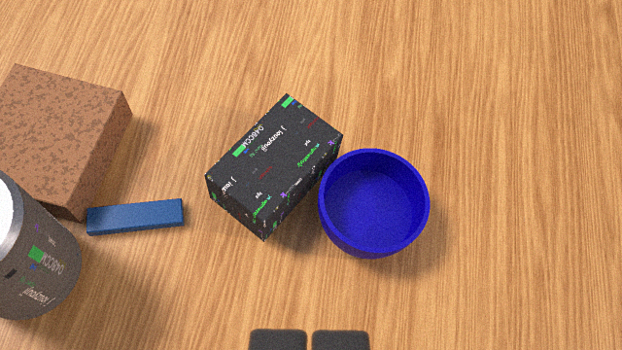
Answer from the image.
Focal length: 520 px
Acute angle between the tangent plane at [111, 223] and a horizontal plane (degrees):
0 deg
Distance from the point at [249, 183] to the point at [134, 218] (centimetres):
9.6 cm
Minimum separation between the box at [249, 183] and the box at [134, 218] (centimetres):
2.1 cm
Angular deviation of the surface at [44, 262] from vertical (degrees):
0 deg
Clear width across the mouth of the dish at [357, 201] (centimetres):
7.7 cm
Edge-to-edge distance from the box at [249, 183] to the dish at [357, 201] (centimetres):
0.6 cm
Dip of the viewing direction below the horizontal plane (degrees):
65 deg
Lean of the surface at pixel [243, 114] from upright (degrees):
90 deg
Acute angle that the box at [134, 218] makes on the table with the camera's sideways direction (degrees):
9 deg
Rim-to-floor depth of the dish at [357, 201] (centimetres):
2.8 cm
